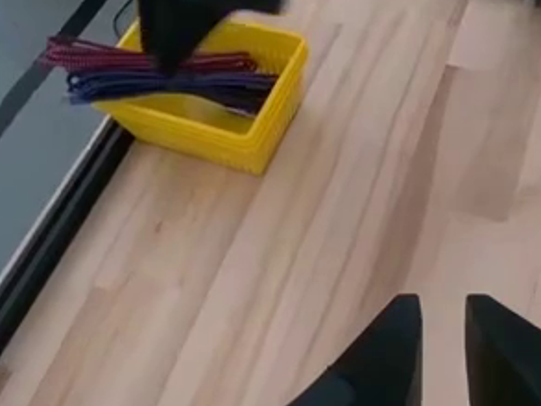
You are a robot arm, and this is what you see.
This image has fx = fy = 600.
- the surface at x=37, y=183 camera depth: 1.690 m
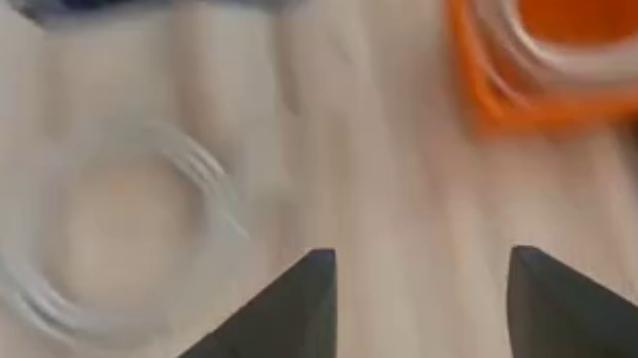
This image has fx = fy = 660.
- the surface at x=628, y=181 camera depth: 0.447 m
